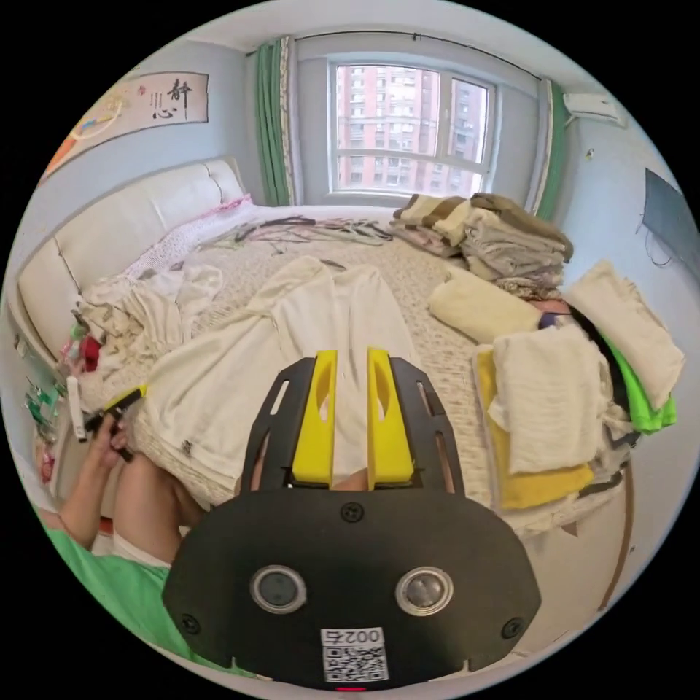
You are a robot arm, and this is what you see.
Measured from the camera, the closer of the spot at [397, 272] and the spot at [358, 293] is the spot at [358, 293].
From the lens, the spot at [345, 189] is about 207 centimetres away.
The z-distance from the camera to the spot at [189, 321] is 50 centimetres.
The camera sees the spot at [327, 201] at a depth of 208 centimetres.
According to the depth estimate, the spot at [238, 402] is 36 centimetres from the camera.
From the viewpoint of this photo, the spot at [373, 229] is 97 centimetres away.
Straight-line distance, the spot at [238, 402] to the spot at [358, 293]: 43 centimetres.
